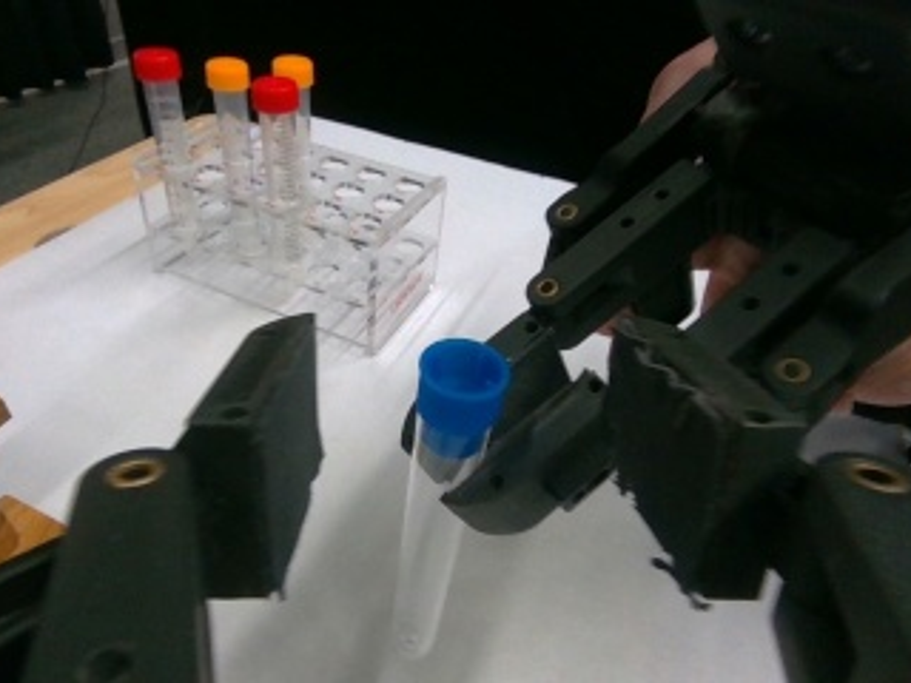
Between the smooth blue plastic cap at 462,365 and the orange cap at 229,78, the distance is 26 cm.
